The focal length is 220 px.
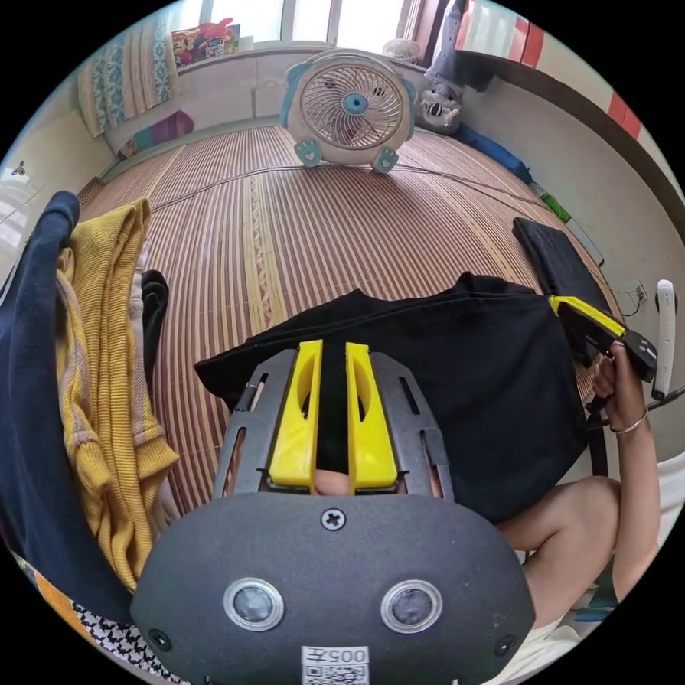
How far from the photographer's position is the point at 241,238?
12.75 inches

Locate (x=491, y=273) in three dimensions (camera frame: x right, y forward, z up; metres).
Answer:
(0.307, 0.375, 0.146)

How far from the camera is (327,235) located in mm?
348

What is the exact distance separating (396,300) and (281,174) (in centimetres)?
45.3

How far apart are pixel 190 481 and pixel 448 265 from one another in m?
0.506

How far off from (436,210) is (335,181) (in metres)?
0.249

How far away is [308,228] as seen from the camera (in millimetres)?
351

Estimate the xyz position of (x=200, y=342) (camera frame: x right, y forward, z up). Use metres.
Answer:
(-0.180, 0.239, 0.003)

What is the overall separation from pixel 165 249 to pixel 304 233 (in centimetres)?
27.5

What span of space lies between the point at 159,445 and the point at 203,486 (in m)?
0.095

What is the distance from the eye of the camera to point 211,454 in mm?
192

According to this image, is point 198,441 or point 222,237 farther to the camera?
point 222,237

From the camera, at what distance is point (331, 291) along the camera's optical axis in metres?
0.299

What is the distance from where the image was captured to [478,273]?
1.199ft

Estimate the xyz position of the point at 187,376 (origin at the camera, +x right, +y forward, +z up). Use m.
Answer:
(-0.189, 0.222, -0.038)

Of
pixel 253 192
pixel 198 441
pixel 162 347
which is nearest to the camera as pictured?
pixel 198 441

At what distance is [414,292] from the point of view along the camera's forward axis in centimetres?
31.9

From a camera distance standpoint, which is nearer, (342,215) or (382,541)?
(382,541)

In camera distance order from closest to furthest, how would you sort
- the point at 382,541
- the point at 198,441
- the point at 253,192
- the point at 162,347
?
the point at 382,541 → the point at 198,441 → the point at 162,347 → the point at 253,192

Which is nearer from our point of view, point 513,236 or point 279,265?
point 279,265

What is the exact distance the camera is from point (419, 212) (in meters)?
0.426

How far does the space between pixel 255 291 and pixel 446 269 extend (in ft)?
1.055

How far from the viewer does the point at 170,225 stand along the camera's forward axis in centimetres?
34.3
